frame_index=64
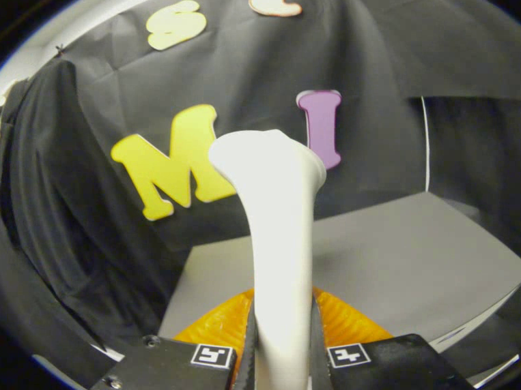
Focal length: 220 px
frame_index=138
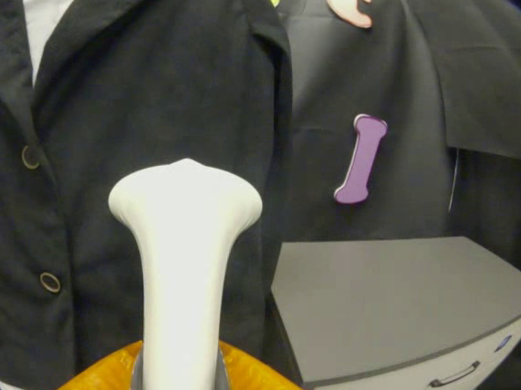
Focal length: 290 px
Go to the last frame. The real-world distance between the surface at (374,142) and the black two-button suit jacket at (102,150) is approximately 799 mm.
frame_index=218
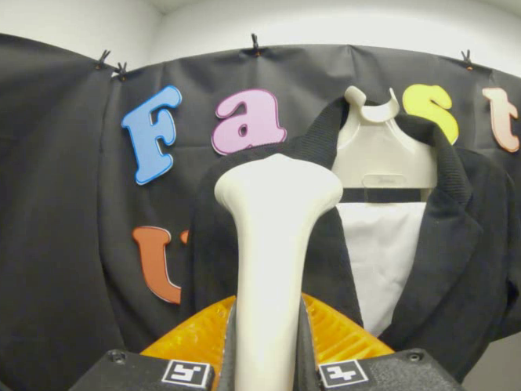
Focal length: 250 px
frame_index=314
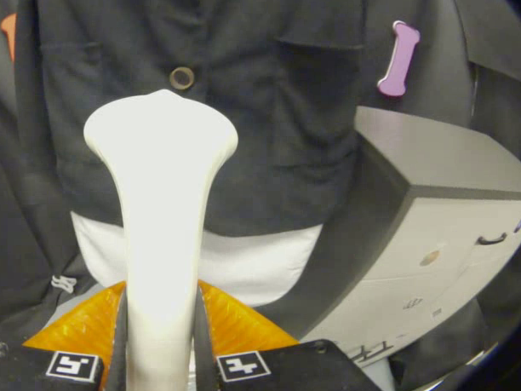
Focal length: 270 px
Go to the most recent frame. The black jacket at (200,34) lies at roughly 215 mm from the camera.
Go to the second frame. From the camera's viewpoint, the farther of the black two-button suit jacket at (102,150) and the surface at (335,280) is the surface at (335,280).
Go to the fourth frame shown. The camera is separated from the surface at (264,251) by 354 mm.
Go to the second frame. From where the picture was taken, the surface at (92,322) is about 215 mm away.
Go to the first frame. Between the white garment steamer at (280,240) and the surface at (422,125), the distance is 691 mm.
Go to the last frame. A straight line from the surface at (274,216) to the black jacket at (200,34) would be 238 mm long.
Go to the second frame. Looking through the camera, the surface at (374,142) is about 835 mm away.
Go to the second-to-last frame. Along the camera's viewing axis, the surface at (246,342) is 91 mm out.
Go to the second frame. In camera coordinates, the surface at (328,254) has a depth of 447 mm.
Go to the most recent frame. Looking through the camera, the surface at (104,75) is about 220 mm away.
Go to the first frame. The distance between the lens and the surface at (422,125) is 517 mm.
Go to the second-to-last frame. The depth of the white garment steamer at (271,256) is 120 mm.
